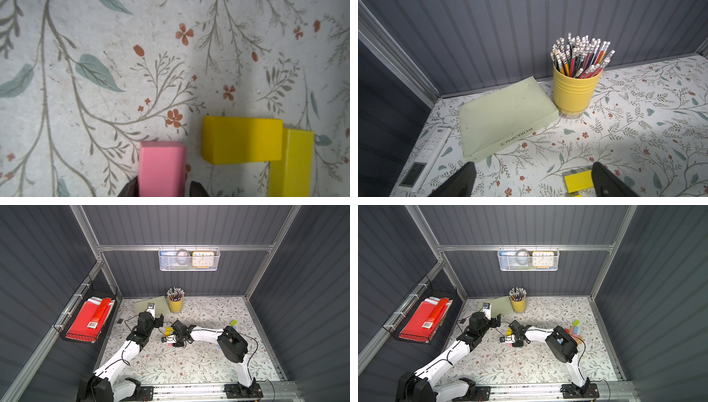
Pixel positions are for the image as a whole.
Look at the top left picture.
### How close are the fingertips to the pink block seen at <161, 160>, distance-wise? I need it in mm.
26 mm

